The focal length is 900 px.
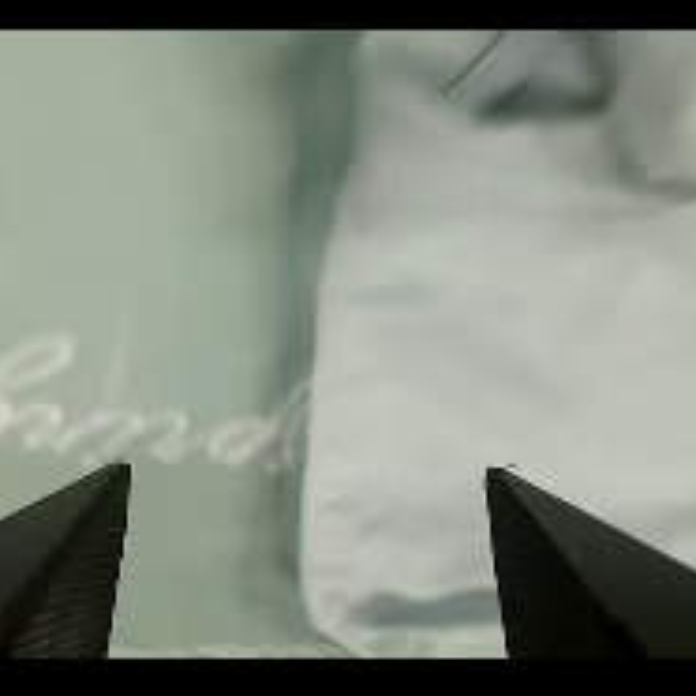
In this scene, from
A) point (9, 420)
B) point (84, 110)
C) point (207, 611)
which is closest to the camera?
point (84, 110)

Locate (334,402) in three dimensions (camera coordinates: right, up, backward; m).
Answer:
(-0.003, -0.014, -0.236)

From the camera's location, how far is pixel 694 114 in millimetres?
197

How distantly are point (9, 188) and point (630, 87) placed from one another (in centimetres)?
12.7

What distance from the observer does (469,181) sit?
19.7 cm

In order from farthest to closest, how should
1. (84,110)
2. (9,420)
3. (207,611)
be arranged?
(207,611)
(9,420)
(84,110)

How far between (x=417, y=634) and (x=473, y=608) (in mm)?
23

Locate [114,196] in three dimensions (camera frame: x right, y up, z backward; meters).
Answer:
(-0.047, 0.030, -0.179)

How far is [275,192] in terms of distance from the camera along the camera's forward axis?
187mm

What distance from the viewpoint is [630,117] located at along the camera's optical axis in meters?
0.194

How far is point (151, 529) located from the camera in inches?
10.04

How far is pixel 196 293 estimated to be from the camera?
0.660ft

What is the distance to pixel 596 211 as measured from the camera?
0.694ft

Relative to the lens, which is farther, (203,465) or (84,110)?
(203,465)

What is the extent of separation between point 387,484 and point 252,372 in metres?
0.067

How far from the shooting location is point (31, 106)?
0.535ft

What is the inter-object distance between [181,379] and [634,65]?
0.403 feet

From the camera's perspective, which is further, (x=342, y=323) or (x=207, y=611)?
(x=207, y=611)

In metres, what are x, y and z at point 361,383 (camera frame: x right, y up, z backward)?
(0.003, -0.009, -0.233)

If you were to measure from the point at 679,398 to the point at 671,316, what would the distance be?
0.038 metres

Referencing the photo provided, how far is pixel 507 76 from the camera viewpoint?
0.179m

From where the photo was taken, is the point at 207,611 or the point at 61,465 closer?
the point at 61,465

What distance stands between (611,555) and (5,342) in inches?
5.94
